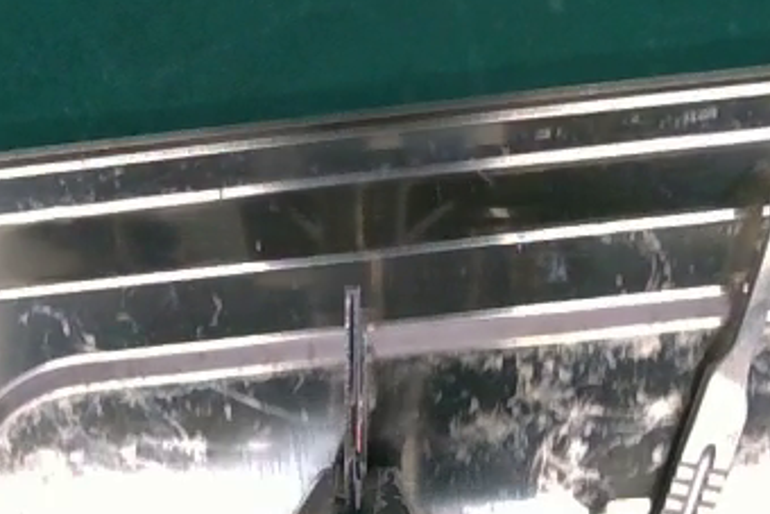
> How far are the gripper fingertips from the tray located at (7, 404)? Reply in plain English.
Roughly 0.063 meters.
